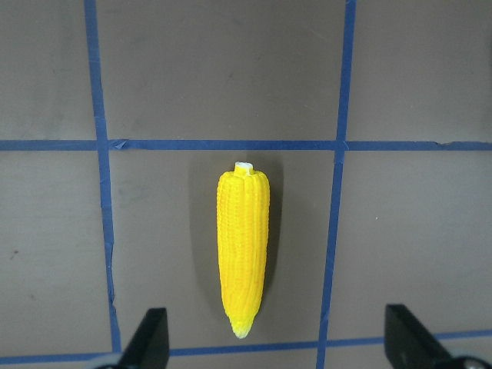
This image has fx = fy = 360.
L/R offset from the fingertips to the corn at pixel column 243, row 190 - Left: 1.6 cm.
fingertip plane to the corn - 16.9 cm.
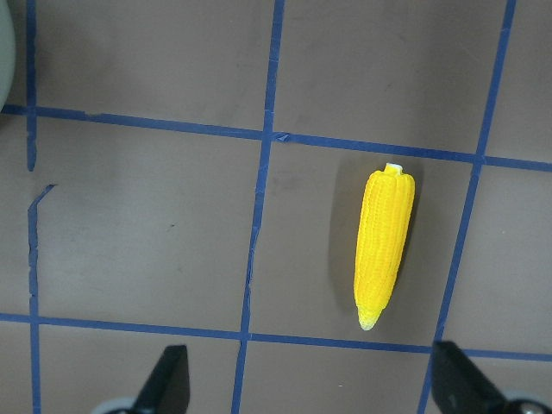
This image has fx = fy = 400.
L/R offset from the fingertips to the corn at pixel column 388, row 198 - Right: 9.9 cm.
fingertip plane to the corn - 25.2 cm.
